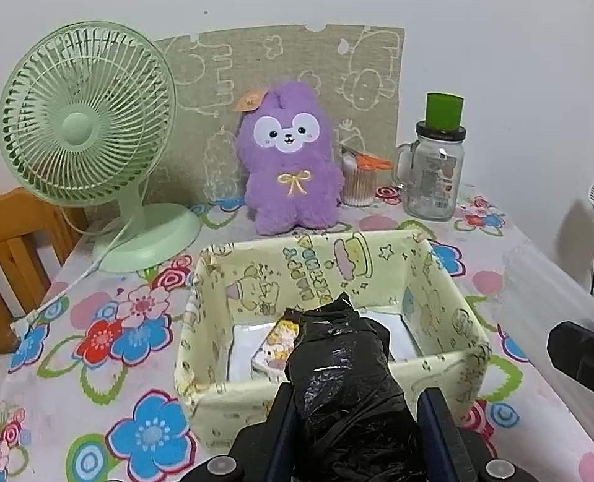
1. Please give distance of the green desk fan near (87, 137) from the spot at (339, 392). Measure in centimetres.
Around 37.3 centimetres.
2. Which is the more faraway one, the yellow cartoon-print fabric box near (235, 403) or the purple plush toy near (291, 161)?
The purple plush toy.
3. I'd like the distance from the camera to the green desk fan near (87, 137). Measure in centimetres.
34.6 centimetres or so.
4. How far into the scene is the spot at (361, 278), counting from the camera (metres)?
Close to 0.341 metres.
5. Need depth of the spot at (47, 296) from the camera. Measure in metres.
Its depth is about 0.450 metres.
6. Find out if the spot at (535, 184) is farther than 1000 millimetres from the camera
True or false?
False
